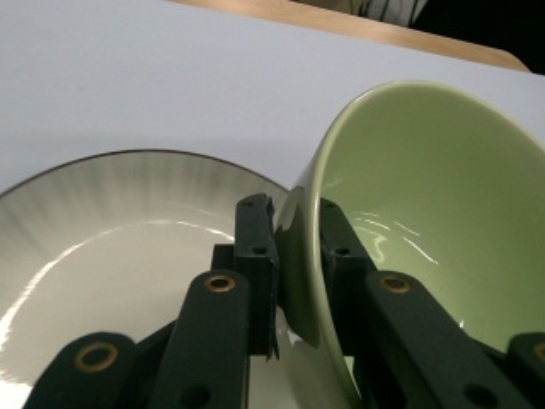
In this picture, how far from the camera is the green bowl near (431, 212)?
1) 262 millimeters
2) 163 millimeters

2) 163 millimeters

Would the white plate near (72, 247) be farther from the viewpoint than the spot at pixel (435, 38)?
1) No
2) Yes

1) No

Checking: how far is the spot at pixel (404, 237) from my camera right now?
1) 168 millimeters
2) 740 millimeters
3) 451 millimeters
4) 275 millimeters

1) 168 millimeters

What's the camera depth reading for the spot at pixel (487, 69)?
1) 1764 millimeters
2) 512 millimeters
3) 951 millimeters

2) 512 millimeters

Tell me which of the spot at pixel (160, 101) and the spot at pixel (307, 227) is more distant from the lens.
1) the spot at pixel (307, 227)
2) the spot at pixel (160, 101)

2) the spot at pixel (160, 101)

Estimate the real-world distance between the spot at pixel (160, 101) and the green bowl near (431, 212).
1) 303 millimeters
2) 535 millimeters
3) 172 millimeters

3) 172 millimeters

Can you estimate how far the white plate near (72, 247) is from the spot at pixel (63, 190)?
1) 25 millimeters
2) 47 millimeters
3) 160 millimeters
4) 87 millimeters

1) 25 millimeters

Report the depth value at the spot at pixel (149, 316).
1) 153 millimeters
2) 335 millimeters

1) 153 millimeters

